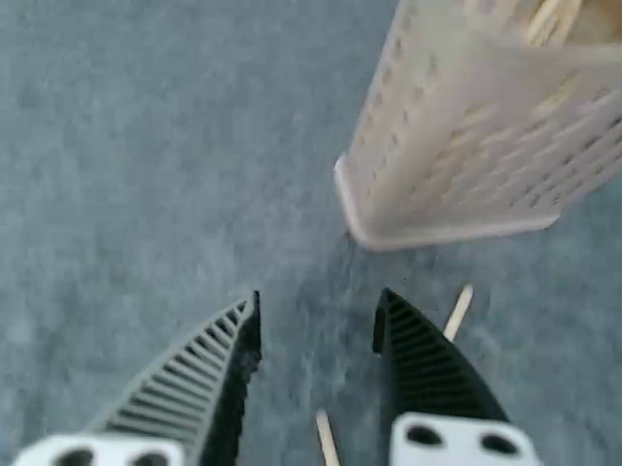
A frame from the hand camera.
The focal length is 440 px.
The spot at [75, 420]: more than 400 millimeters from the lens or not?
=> No
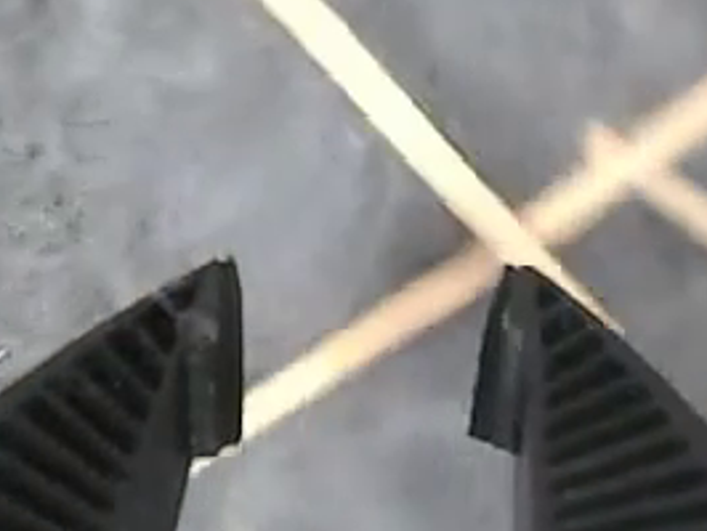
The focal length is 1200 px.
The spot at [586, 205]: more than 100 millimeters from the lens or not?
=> Yes
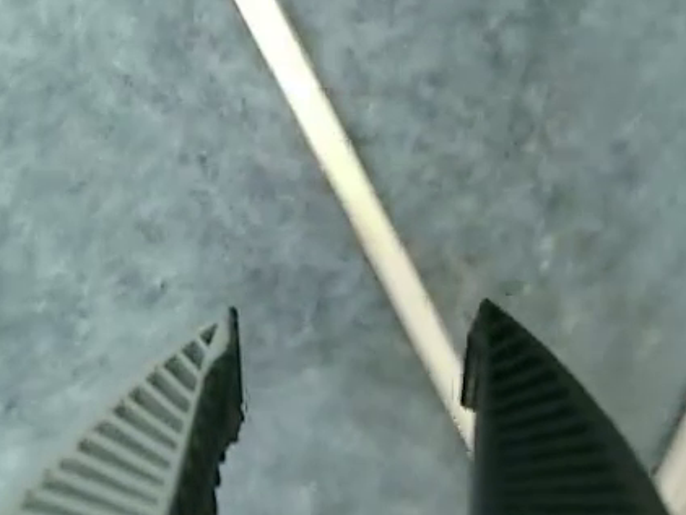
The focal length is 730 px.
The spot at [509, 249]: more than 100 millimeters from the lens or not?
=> Yes
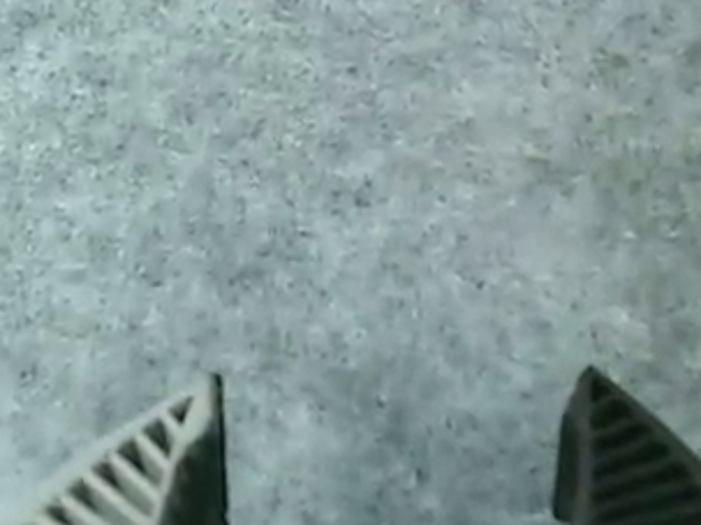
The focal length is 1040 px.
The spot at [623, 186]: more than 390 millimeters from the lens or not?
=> No
